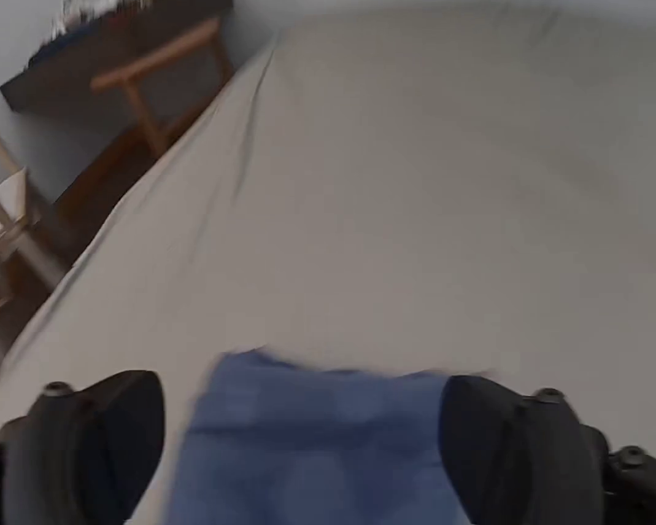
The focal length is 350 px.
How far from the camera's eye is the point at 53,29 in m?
1.065

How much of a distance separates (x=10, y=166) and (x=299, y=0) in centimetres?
133.7

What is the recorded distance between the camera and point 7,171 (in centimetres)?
98.3

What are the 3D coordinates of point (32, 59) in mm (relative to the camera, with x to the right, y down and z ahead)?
(-1297, -849, 972)

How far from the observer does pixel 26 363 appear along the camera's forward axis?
1.063 ft

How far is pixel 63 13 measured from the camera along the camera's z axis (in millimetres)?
1079

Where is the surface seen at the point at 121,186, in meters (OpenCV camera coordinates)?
(-1.108, -0.385, 1.629)

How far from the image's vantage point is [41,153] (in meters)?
1.242

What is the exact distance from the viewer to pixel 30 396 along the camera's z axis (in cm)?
29.3

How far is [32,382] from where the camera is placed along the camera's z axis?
0.306m

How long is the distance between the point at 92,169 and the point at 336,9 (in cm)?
148.7

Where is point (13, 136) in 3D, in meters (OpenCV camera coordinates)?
(-1.422, -0.522, 1.072)

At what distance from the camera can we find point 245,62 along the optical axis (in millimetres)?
1293

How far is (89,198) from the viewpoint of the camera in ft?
5.185
